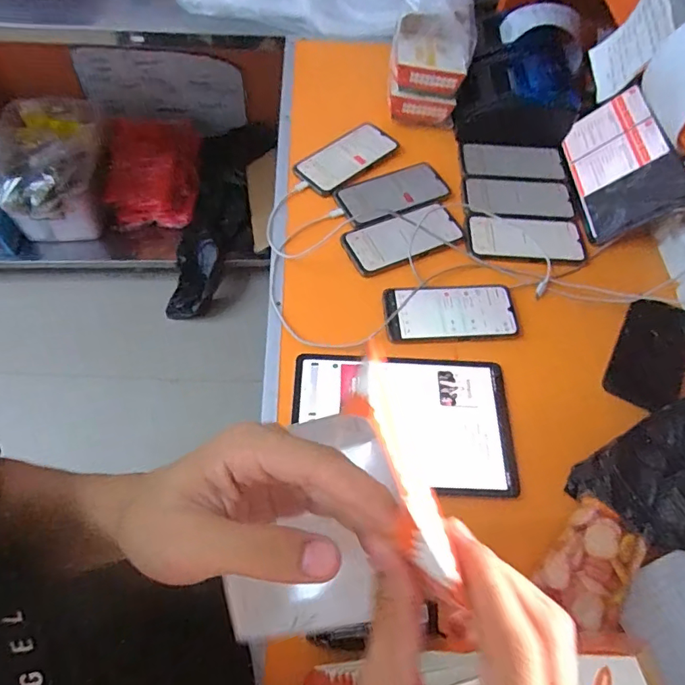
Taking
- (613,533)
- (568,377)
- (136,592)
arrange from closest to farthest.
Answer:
(136,592), (613,533), (568,377)

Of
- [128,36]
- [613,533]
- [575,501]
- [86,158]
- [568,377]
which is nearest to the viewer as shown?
[613,533]

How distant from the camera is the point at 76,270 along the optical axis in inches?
63.67

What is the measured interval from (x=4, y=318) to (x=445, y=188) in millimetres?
1557

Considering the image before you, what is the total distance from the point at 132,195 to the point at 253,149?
539mm

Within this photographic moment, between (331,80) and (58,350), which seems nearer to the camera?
(331,80)

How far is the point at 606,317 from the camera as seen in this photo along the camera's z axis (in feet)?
2.079

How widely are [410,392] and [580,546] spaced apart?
0.763 ft

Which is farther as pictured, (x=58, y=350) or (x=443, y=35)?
(x=58, y=350)

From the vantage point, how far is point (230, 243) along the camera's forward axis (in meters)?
1.693

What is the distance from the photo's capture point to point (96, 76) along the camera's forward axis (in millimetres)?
1701

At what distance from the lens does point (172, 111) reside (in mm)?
1850

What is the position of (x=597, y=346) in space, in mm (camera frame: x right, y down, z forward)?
(323, 5, 623)

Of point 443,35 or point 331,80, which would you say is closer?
point 443,35

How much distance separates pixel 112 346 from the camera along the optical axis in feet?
5.268

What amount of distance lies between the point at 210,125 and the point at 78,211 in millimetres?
726

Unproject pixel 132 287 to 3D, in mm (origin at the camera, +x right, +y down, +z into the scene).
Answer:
(-691, -181, 1616)

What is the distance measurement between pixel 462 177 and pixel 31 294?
1495 mm

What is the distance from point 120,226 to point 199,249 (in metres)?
0.262

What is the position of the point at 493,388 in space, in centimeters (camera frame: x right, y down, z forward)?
(18.2, 5.5, 59.4)

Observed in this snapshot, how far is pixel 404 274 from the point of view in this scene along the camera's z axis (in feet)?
2.196

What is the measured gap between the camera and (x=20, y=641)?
20.4 cm

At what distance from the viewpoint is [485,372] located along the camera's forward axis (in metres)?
0.602
